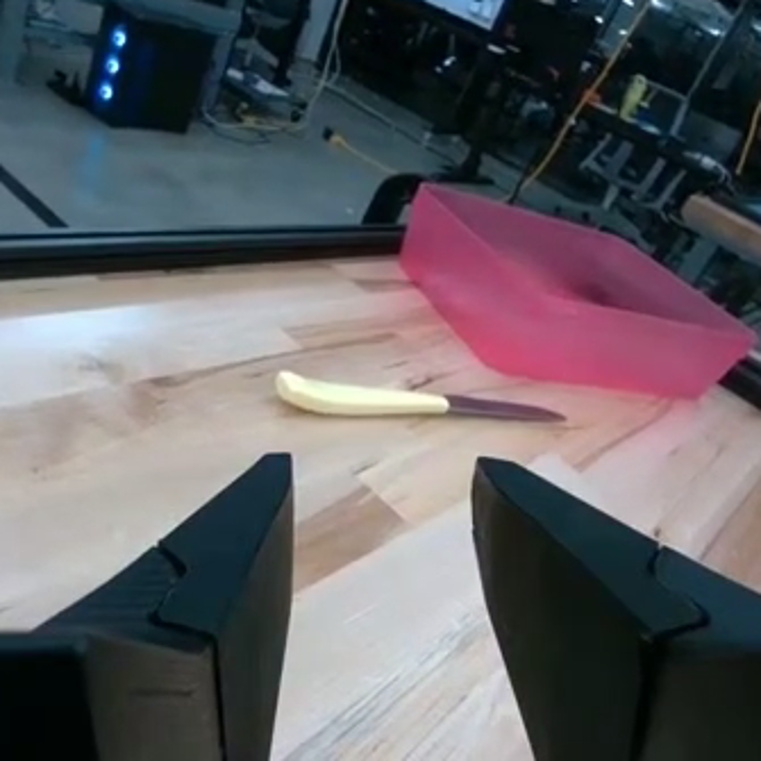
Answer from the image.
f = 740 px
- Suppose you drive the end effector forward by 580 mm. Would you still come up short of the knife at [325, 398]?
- No.
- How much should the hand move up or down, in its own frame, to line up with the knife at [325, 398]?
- 93 mm down.
